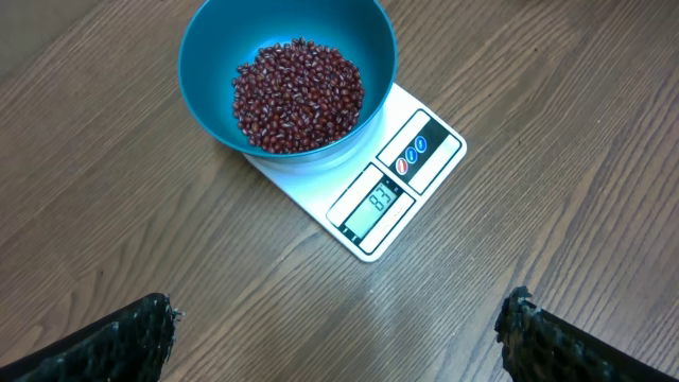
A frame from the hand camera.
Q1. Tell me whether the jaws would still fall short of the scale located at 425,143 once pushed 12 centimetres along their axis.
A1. yes

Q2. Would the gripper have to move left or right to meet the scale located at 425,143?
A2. Confirmed: right.

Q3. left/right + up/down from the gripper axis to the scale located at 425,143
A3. The gripper should go 8.0 centimetres right and 3.1 centimetres down.

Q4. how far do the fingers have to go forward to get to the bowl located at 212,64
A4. 24.2 centimetres more.

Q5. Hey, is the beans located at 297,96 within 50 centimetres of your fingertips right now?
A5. yes

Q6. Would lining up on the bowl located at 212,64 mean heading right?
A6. no

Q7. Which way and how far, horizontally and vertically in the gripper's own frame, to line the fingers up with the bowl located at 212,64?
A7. To line the gripper up with the bowl located at 212,64 in its own frame, it should move 11.0 centimetres left and 4.1 centimetres up.

